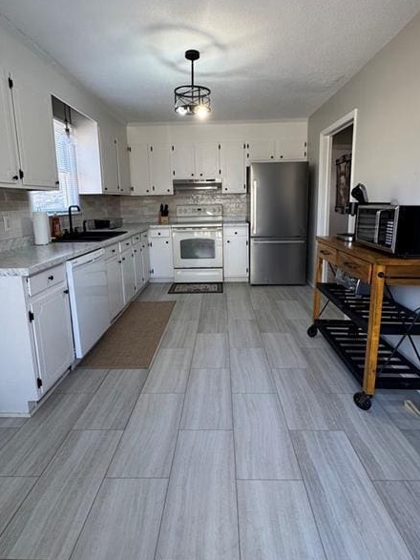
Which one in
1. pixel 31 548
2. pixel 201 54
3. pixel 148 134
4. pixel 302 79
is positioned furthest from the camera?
pixel 148 134

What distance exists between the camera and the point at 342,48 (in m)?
2.05

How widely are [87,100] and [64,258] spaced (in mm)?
2013

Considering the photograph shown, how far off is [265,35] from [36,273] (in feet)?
7.37

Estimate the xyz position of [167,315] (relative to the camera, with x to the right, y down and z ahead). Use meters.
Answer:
(-0.47, 0.37, 3.30)

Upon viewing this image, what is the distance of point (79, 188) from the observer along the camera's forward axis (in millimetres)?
3313

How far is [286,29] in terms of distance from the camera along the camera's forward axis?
180 cm

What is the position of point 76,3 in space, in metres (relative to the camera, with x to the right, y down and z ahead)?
(-0.79, -1.65, 1.53)

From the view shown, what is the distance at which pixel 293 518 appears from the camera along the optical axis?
125cm

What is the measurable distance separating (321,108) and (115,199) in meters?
3.24

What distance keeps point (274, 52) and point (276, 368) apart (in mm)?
2502

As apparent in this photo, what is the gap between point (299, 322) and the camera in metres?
2.98

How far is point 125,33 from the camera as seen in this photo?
1820 millimetres

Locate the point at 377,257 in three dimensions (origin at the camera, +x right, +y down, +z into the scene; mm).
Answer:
(961, -143, 1613)

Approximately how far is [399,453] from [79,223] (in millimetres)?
3486

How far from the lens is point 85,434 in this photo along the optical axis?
5.57 feet

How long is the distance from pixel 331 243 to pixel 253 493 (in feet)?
5.36

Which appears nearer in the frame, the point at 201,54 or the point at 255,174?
the point at 201,54

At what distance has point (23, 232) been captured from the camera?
238 centimetres

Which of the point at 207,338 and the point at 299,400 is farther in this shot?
the point at 207,338

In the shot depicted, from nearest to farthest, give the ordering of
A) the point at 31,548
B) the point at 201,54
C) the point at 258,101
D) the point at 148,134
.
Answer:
the point at 31,548 < the point at 201,54 < the point at 258,101 < the point at 148,134

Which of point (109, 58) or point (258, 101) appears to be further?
point (258, 101)

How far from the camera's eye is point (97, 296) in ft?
8.42
